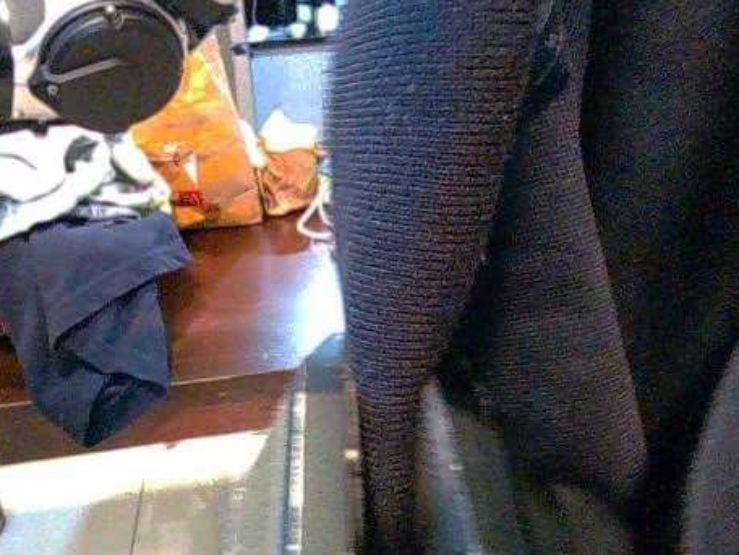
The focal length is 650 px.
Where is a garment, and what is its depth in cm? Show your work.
Location: (72, 291)
Opposite edges: (54, 225), (154, 403)
Size in the image = √((154 − 54)² + (403 − 225)²) = 204 px
Physical size ≈ 19.3 cm
Distance = focal length × physical size / size in the image = 650 × 19.3 / 204 = 61.5 cm
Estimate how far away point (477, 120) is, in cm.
7.2
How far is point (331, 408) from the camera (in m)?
0.08
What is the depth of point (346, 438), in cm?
7.3
